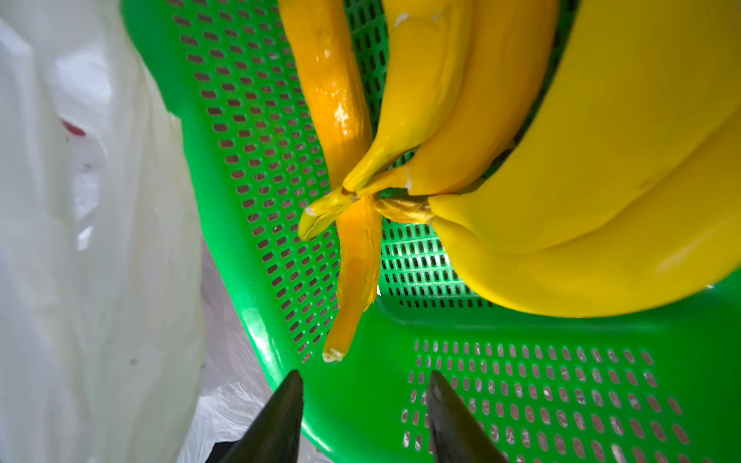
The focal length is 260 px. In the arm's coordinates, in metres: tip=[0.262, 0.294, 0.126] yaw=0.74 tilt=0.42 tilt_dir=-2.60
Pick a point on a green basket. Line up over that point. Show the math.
Green basket: pixel (621, 388)
Spot straight below the gripper: (424, 251)
Gap right in the image ~ 0.112 m
Gap up in the image ~ -0.039 m
Image right, in the arm's axes = (cos(yaw), sin(yaw)) = (cos(0.74), sin(0.74)) = (0.738, 0.674)
Image up, in the arm's axes = (-sin(yaw), cos(yaw)) = (-0.674, 0.738)
Move = gap right * image right + gap up * image up = 0.112 * (0.738, 0.674) + (-0.039) * (-0.674, 0.738) = (0.109, 0.047) m
New position = tip + move = (0.262, 0.294) + (0.109, 0.047) = (0.371, 0.341) m
Distance to move = sqrt(0.109**2 + 0.047**2) = 0.119 m
Already lined up (within 0.02 m)? 0.119 >= 0.02, so no
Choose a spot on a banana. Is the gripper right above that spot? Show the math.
Banana: pixel (564, 169)
Spot straight below the gripper: (424, 251)
Gap right in the image ~ 0.051 m
Gap up in the image ~ 0.070 m
Image right, in the arm's axes = (cos(yaw), sin(yaw)) = (cos(0.74), sin(0.74)) = (0.738, 0.674)
Image up, in the arm's axes = (-sin(yaw), cos(yaw)) = (-0.674, 0.738)
Move = gap right * image right + gap up * image up = 0.051 * (0.738, 0.674) + 0.070 * (-0.674, 0.738) = (-0.010, 0.086) m
New position = tip + move = (0.262, 0.294) + (-0.010, 0.086) = (0.252, 0.380) m
Distance to move = sqrt((-0.010)**2 + 0.086**2) = 0.087 m
Lined up (within 0.02 m)? 0.087 >= 0.02, so no
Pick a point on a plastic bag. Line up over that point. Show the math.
Plastic bag: pixel (235, 391)
Spot straight below the gripper: (424, 251)
Gap right in the image ~ -0.248 m
Gap up in the image ~ -0.255 m
Image right, in the arm's axes = (cos(yaw), sin(yaw)) = (cos(0.74), sin(0.74)) = (0.738, 0.674)
Image up, in the arm's axes = (-sin(yaw), cos(yaw)) = (-0.674, 0.738)
Move = gap right * image right + gap up * image up = -0.248 * (0.738, 0.674) + (-0.255) * (-0.674, 0.738) = (-0.011, -0.355) m
New position = tip + move = (0.262, 0.294) + (-0.011, -0.355) = (0.251, -0.061) m
Distance to move = sqrt((-0.011)**2 + (-0.355)**2) = 0.355 m
Already lined up (within 0.02 m)? 0.355 >= 0.02, so no
